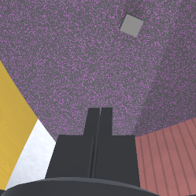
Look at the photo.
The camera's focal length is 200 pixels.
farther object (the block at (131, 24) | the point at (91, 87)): The point at (91, 87)
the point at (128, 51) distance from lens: 36 cm
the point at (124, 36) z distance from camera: 35 cm
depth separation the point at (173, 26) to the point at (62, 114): 12 cm
